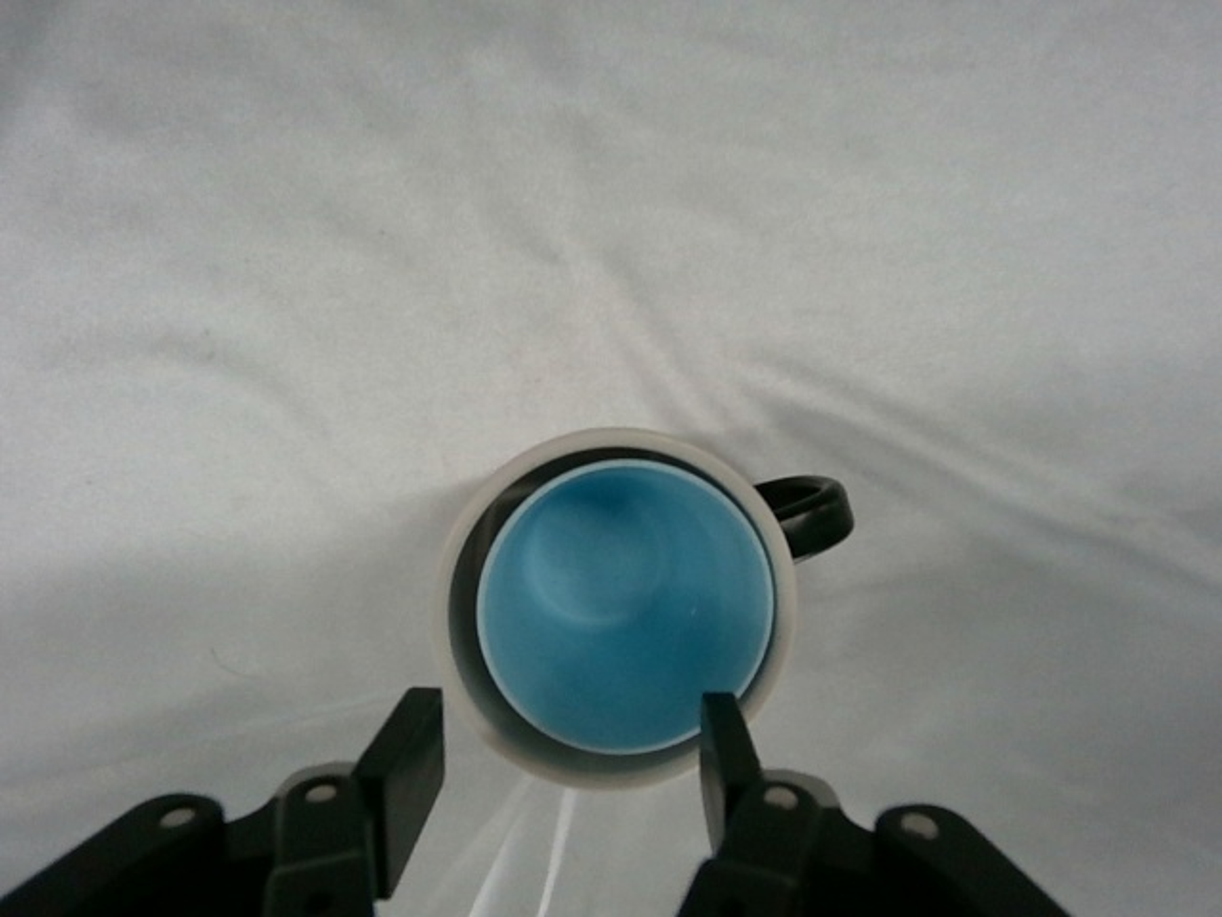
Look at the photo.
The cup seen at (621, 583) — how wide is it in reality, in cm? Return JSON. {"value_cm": 9.2}
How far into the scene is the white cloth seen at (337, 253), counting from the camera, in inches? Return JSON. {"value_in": 10.2}
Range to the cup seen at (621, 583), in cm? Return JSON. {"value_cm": 26.3}
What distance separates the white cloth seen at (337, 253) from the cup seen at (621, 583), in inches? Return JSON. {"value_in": 6.0}
